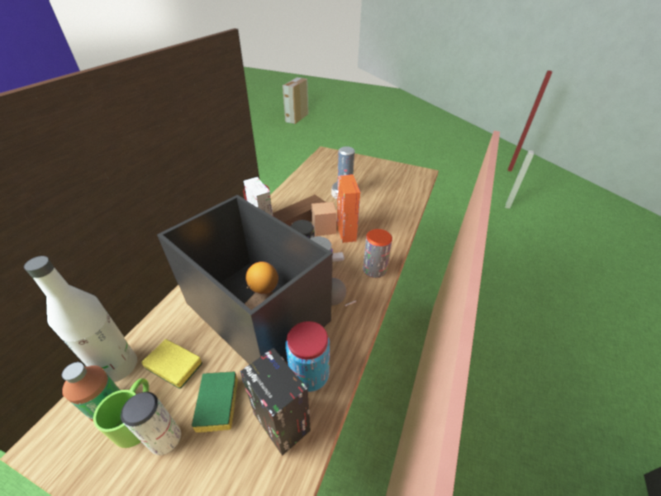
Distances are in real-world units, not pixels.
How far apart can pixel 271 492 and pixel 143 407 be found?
246 millimetres

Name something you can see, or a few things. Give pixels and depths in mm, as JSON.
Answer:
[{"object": "sponge", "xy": [172, 363], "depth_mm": 690}, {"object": "can", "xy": [151, 422], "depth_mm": 517}, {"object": "box", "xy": [324, 218], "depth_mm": 996}]

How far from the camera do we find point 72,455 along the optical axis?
23.10 inches

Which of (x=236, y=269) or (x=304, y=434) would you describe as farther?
(x=236, y=269)

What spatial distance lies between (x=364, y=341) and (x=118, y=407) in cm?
49.0

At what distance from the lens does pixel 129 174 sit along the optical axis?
106.1 centimetres

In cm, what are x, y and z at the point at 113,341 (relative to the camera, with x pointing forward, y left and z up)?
(63.9, 40.9, -17.7)

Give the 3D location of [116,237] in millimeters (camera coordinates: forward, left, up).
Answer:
(1079, 682, 33)

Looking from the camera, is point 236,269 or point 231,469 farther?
point 236,269

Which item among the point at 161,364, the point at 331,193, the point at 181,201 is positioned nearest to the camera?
the point at 161,364

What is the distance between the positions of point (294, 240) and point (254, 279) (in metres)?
0.132

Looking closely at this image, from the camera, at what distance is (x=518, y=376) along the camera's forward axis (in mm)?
1557

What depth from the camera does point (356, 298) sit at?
0.857m

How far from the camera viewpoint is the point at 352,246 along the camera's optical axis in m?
1.002

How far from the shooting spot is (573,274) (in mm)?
2052

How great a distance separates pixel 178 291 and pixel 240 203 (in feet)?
0.941

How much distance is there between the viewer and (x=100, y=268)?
3.467ft

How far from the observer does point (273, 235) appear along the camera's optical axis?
76.6 cm
